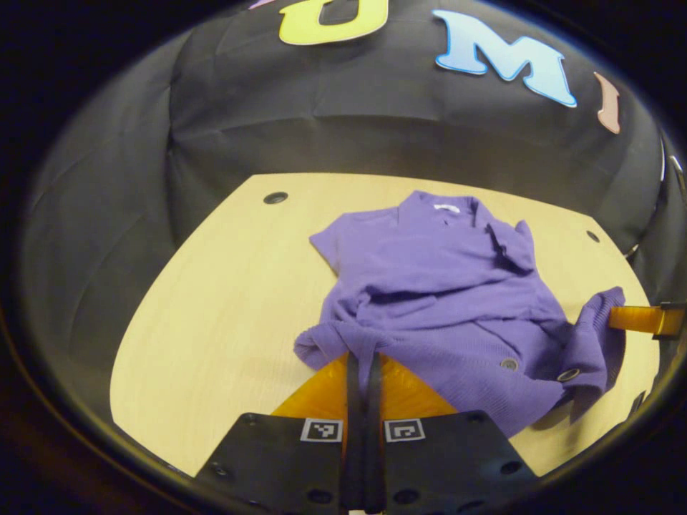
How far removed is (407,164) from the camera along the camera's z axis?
1.769ft

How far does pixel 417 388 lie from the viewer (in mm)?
94

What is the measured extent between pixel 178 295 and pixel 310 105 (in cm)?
57.0

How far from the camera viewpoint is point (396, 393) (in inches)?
3.60

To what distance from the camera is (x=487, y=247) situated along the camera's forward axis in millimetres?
298

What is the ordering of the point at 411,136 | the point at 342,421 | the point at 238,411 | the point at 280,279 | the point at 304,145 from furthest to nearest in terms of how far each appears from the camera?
the point at 304,145 > the point at 411,136 > the point at 280,279 > the point at 238,411 > the point at 342,421

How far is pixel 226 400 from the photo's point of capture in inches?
7.17

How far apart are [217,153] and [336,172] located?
0.445 m

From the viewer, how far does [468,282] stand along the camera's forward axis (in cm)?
26.0

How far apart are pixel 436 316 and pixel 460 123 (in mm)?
503

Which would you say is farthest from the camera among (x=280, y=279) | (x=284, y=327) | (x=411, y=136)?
(x=411, y=136)

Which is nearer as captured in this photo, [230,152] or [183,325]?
[183,325]

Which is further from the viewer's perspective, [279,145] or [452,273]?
[279,145]

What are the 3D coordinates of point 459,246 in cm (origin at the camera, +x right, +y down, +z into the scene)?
(16.9, -1.9, 30.5)

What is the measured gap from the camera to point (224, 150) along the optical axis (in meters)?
0.621

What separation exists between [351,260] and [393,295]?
8.3cm

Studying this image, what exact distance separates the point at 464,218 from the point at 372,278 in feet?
0.808

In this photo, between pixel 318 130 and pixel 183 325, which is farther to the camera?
pixel 318 130

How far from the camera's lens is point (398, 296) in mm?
263

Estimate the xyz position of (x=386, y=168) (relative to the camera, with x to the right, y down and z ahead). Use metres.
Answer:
(0.112, -0.273, 0.564)

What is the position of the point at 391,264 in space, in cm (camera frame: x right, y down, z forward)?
(6.3, 1.0, 29.2)

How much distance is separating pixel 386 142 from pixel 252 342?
563mm

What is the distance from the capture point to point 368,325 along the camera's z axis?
238 mm
